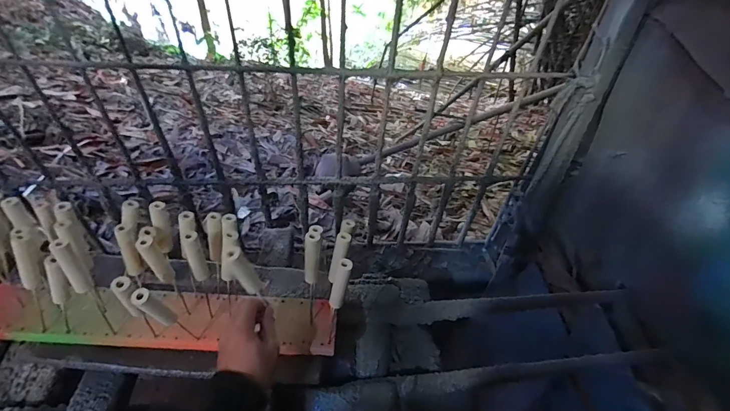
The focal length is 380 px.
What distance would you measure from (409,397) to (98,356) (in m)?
0.490

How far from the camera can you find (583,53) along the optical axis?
0.828 metres

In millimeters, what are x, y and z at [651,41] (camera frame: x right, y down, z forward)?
(525, -300, 701)

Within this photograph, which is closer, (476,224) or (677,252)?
(677,252)

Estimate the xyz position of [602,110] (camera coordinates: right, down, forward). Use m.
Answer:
(0.517, -0.206, 0.832)

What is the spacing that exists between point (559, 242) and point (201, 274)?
0.922 meters

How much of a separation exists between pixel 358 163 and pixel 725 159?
1.976 metres

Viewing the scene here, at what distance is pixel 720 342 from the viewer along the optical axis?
0.572 m

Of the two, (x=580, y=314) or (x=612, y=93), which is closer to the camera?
(x=612, y=93)

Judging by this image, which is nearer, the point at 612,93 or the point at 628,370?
the point at 628,370

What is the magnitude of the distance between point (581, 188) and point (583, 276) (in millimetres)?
220

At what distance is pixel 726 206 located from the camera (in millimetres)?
558

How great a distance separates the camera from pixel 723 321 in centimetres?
56.7

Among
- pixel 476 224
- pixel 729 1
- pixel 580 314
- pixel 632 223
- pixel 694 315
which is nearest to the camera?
pixel 729 1

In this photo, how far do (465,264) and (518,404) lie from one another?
1.496 ft

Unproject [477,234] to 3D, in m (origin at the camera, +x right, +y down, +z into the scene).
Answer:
(0.738, 0.192, 2.508)

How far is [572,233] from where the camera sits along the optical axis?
3.267ft

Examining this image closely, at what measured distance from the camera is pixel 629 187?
790 mm

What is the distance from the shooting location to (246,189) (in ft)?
7.509

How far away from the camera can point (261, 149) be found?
2.707 meters

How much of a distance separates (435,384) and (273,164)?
7.085 feet

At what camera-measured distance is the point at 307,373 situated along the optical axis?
1.875 ft

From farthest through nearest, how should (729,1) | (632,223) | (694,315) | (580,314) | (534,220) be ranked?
(534,220) → (580,314) → (632,223) → (694,315) → (729,1)
